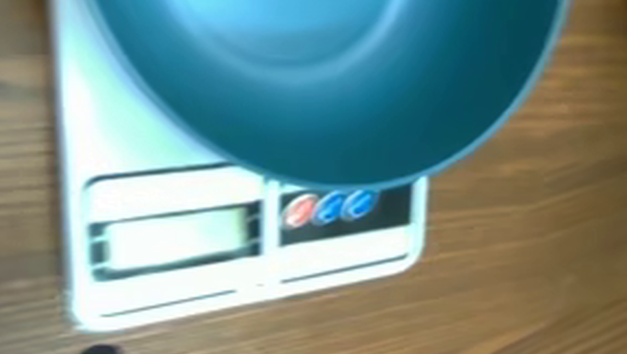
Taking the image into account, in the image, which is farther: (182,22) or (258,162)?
(182,22)

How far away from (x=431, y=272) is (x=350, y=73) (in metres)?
0.13

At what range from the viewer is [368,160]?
0.784ft

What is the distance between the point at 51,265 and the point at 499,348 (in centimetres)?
23.4

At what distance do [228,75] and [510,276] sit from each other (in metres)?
0.21

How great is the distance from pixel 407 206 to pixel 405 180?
104mm

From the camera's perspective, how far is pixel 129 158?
0.886 feet

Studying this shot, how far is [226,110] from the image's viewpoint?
0.24m

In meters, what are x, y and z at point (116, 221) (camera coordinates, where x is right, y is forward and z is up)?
(-0.071, 0.275, -0.016)

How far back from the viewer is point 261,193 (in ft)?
0.97

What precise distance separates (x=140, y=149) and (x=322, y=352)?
0.443 feet

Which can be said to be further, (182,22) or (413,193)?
(413,193)

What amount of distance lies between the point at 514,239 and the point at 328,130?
170 mm

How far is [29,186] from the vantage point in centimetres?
27.9

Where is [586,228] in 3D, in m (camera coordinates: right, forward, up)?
(0.161, 0.403, -0.030)

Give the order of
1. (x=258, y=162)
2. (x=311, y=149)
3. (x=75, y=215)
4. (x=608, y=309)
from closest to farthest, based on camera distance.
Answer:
(x=258, y=162) < (x=311, y=149) < (x=75, y=215) < (x=608, y=309)

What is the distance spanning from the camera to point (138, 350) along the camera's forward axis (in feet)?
1.00

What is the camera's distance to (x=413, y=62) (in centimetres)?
27.5

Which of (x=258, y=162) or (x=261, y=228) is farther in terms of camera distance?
(x=261, y=228)

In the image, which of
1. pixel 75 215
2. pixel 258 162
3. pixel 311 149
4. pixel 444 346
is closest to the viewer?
pixel 258 162

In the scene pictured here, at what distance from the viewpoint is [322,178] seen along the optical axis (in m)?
0.22

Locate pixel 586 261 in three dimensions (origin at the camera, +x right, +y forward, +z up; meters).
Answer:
(0.162, 0.407, -0.050)

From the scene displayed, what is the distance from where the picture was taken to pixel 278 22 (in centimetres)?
26.9
